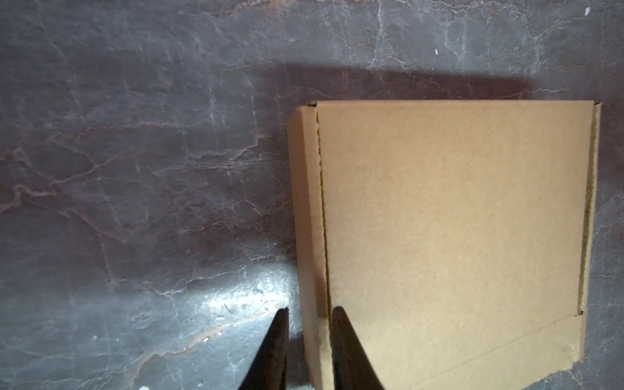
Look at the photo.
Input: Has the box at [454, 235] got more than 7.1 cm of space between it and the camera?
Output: Yes.
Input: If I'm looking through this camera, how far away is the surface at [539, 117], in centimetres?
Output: It's about 13.5 cm away.
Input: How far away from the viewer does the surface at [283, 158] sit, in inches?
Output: 5.2 in.
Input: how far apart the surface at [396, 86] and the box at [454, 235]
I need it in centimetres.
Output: Just about 9.5 cm.
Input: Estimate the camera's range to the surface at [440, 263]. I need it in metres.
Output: Close to 0.122 m.
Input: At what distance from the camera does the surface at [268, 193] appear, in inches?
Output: Close to 5.2 in.
